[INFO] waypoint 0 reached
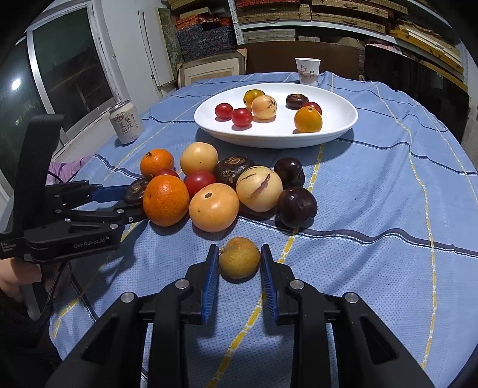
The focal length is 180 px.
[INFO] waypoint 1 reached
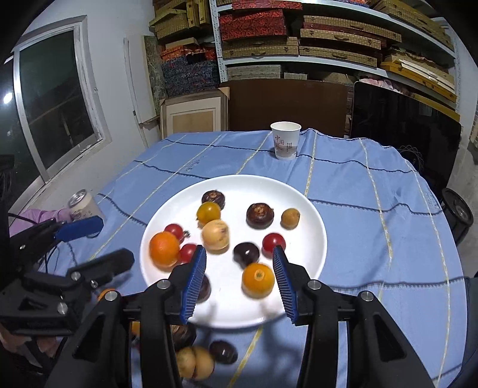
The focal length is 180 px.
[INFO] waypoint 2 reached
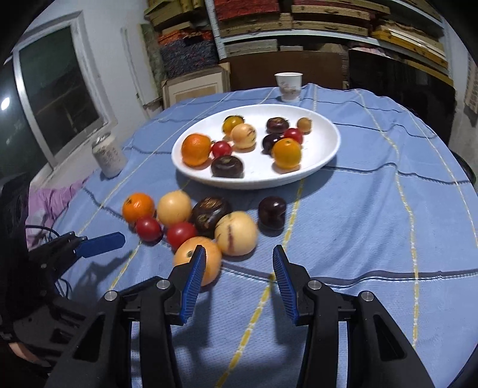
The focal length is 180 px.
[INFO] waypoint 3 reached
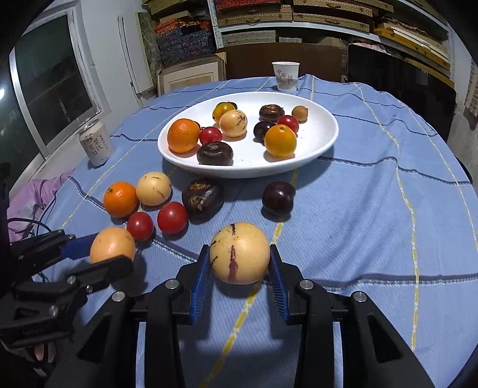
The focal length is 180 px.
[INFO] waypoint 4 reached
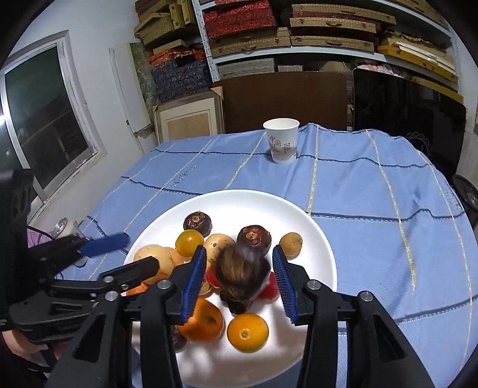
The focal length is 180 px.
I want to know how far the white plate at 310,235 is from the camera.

approximately 7.8 in

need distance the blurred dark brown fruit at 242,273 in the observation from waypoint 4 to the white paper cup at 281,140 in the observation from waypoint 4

approximately 11.0 in

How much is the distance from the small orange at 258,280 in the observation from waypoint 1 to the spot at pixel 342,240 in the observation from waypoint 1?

approximately 6.1 in

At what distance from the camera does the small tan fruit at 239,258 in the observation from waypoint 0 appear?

approximately 4.5 in

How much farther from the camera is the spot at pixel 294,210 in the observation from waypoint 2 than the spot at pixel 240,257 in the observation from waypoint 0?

3.1 in

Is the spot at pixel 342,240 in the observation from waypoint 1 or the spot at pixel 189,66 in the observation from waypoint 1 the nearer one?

the spot at pixel 342,240 in the observation from waypoint 1

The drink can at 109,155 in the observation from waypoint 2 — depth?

approximately 11.8 in

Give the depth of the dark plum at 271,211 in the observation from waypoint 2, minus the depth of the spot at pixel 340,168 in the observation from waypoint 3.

-1.4 in

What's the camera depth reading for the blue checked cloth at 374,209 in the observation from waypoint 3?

approximately 5.8 in

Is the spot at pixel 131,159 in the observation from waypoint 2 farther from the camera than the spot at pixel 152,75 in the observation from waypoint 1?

nope

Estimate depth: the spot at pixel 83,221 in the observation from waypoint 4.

approximately 14.2 in

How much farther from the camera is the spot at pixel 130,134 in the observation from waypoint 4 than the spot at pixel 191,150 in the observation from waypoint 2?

38.7 in

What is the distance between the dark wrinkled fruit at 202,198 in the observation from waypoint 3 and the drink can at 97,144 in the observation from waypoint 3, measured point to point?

approximately 11.5 in

